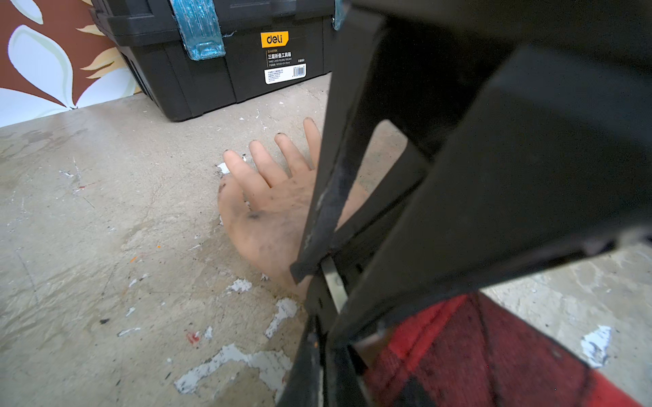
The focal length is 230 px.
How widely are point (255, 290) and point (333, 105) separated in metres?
0.125

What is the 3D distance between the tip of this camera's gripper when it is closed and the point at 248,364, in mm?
56

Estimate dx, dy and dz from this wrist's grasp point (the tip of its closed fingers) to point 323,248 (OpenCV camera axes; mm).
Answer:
(0, -34, -11)

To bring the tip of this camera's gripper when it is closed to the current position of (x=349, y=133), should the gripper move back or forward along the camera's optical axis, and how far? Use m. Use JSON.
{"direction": "back", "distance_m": 0.035}

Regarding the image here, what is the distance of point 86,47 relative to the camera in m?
0.383

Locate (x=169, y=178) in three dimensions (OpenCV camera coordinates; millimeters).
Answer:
(-158, -21, 234)

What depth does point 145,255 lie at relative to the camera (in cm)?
16.9

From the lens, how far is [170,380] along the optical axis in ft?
0.382

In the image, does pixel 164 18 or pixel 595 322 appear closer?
pixel 595 322

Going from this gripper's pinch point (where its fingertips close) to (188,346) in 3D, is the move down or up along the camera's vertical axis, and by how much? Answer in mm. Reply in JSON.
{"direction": "down", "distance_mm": 26}

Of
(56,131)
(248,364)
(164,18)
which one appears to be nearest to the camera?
(248,364)

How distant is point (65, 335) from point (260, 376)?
12.0 cm

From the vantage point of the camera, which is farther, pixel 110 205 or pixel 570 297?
pixel 110 205

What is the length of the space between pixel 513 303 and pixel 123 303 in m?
0.243

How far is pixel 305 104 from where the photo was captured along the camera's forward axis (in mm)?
357

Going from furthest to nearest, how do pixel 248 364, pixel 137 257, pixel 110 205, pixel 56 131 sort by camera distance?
pixel 56 131 → pixel 110 205 → pixel 137 257 → pixel 248 364

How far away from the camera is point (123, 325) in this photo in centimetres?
13.6

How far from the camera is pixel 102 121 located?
0.338 m

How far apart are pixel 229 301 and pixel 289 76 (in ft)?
1.213

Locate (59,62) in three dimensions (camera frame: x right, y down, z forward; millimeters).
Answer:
(-430, -210, 371)

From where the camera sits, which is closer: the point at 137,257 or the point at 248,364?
the point at 248,364

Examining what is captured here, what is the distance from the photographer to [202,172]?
24.0 centimetres

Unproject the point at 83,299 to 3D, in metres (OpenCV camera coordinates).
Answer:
(-0.155, 0.060, 0.147)

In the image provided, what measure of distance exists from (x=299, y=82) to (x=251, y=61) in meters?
0.102

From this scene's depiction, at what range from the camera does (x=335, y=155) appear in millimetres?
64

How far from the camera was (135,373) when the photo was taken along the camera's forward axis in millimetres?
119

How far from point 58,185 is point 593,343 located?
436 mm
